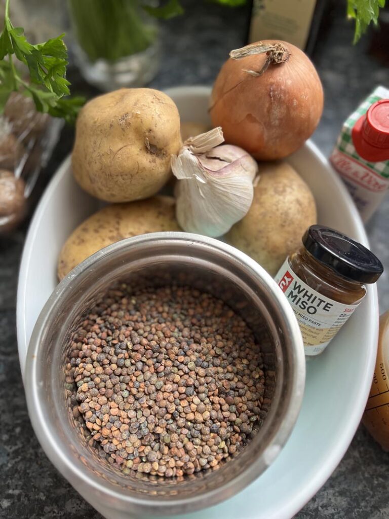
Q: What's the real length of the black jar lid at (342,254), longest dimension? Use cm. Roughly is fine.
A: 5 cm
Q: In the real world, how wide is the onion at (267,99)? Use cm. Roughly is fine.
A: 8 cm
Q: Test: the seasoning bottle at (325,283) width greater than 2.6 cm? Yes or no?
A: Yes
